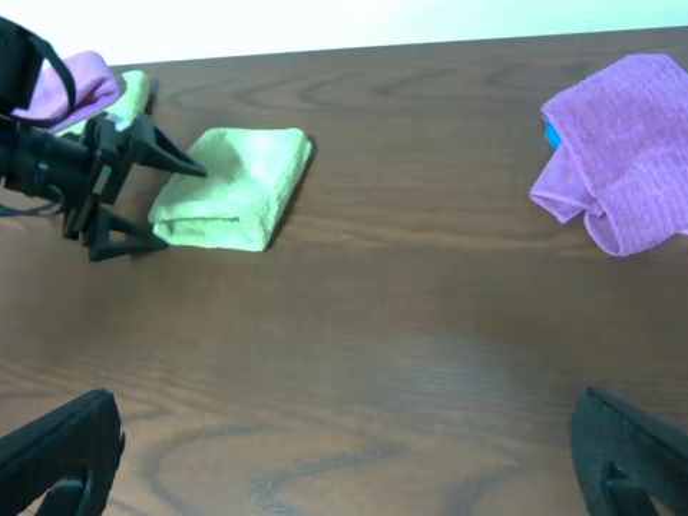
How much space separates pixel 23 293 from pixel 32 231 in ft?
0.307

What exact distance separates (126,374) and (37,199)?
1.031 ft

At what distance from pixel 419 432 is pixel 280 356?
0.427 ft

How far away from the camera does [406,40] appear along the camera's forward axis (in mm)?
645

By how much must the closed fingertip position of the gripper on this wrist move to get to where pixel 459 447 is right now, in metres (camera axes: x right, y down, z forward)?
(0.083, 0.100, 0.234)

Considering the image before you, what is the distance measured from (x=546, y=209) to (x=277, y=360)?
28.0 centimetres

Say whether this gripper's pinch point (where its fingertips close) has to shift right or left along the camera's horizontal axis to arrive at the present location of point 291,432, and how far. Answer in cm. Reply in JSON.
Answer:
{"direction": "left", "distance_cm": 3.9}

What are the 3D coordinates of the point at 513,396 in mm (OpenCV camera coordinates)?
(125, 102, 343)

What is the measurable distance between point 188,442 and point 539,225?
0.354m

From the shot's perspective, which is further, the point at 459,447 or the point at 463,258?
the point at 463,258

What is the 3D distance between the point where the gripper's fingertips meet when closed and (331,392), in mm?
284

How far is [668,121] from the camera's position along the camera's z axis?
38.7 centimetres

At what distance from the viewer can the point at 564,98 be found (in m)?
0.416

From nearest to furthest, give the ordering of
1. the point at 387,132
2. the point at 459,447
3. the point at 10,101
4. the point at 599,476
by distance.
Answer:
the point at 599,476 < the point at 459,447 < the point at 10,101 < the point at 387,132

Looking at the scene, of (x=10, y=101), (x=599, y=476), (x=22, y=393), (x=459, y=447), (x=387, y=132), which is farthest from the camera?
(x=387, y=132)

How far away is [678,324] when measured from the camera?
0.350 m

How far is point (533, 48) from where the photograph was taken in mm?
579

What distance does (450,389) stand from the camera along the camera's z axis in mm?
354

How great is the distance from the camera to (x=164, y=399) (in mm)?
392

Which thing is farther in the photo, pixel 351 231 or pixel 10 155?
pixel 351 231

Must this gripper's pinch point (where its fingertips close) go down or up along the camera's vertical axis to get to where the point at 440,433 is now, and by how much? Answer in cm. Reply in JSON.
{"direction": "down", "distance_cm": 9.2}

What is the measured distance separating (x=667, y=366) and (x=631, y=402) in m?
0.040

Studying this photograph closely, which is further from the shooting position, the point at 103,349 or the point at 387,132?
the point at 387,132

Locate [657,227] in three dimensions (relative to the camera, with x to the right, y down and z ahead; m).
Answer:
(0.256, -0.025, 0.379)

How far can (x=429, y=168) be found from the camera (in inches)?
19.30

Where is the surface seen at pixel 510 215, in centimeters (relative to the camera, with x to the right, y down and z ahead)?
(15.6, -4.0, 43.6)

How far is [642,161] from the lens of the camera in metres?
0.394
